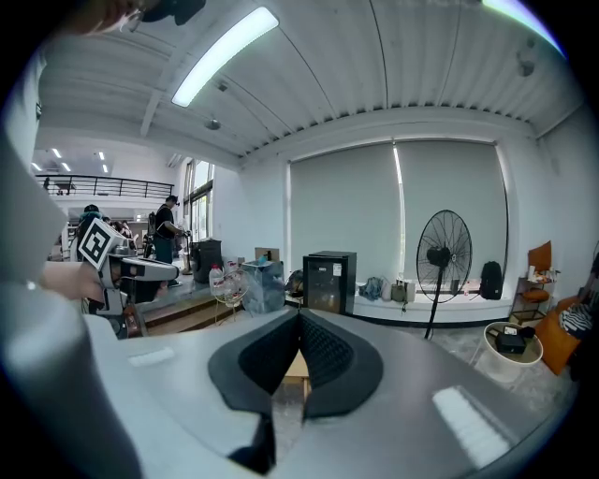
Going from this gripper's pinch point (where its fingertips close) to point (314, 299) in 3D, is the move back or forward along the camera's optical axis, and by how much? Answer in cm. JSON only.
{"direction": "forward", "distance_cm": 112.4}

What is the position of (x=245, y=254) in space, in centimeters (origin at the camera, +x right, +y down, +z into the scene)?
(-107.2, 29.5, 270.7)

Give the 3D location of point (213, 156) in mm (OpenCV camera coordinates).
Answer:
(-1506, -1467, 2059)

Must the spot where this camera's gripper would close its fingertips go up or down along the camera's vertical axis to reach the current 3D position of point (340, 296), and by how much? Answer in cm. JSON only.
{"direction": "down", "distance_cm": 41.4}

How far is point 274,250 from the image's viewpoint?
231.4 centimetres

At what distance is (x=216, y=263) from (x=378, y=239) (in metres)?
2.933

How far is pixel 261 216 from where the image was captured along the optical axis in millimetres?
2457

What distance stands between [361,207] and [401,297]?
1.281 metres

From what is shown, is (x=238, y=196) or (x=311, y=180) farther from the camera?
(x=238, y=196)

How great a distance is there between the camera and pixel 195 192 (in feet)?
14.385

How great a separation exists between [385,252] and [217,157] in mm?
3116

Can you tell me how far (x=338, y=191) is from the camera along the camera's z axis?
77.77 inches

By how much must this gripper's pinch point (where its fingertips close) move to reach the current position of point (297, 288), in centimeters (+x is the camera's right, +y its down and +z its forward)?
(-2.5, 57.5, 167.0)

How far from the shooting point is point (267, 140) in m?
2.130

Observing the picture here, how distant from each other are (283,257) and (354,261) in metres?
1.276

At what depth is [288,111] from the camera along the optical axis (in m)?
1.489

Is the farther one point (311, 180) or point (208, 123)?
point (311, 180)

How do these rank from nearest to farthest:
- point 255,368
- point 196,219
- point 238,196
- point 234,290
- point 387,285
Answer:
point 255,368 → point 387,285 → point 234,290 → point 238,196 → point 196,219

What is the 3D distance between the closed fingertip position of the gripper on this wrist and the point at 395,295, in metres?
1.907

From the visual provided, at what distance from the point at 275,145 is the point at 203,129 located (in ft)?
3.829

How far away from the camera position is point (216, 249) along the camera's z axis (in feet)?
8.664

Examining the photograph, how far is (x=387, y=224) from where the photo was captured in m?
1.699

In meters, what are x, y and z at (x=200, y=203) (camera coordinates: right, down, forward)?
(-3.367, -1.250, 4.187)

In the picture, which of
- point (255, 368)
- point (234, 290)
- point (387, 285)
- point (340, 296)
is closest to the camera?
point (255, 368)

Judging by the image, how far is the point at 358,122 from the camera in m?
1.490

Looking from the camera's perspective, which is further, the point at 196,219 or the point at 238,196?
the point at 196,219

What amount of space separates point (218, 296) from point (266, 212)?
1583 millimetres
